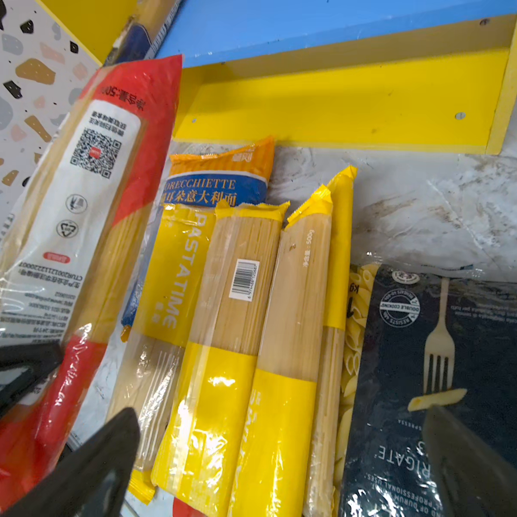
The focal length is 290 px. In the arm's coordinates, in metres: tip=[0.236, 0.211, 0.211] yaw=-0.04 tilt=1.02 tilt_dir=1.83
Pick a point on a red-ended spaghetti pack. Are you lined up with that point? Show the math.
Red-ended spaghetti pack: at (54, 278)
Spot straight below the gripper: (365, 417)
Gap right in the picture: about -0.150 m
Gap up in the picture: about 0.073 m
Picture right, in the arm's axes = (cos(yaw), sin(yaw)) = (cos(-0.04), sin(-0.04)) = (0.999, -0.040)
Picture up, in the arm's axes = (-sin(yaw), cos(yaw)) = (0.040, 0.999)
Move = gap right * picture right + gap up * picture up = -0.150 * (0.999, -0.040) + 0.073 * (0.040, 0.999) = (-0.147, 0.079) m
Goal = tip + move = (0.236, 0.211) + (-0.147, 0.079) = (0.089, 0.290) m
Length of the move = sqrt((-0.147)^2 + 0.079^2) = 0.167 m
Lined up (within 0.02 m)? 0.167 >= 0.02, so no
